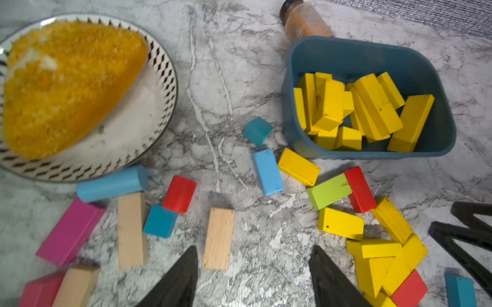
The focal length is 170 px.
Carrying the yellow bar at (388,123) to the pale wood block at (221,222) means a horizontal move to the left in the frame.
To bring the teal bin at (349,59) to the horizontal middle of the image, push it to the left.
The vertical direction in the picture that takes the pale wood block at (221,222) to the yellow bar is up.
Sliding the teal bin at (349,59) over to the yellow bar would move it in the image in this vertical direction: down.
